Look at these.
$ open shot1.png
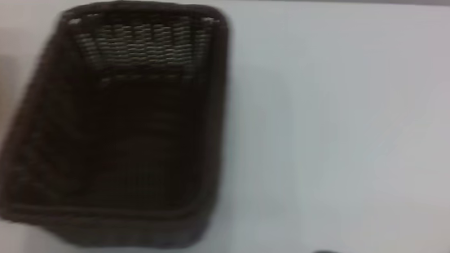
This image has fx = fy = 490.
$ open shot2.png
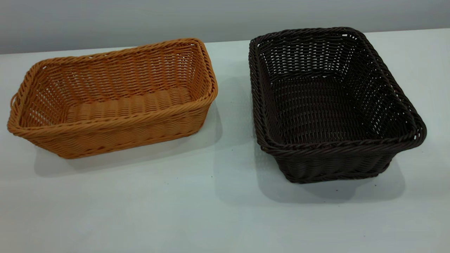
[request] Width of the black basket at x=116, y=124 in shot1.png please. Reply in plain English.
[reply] Side to side, the width of the black basket at x=116, y=124 in shot1.png is about 191 millimetres.
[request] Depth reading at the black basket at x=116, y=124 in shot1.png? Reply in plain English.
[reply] The camera's distance to the black basket at x=116, y=124 in shot1.png comes out to 576 millimetres.
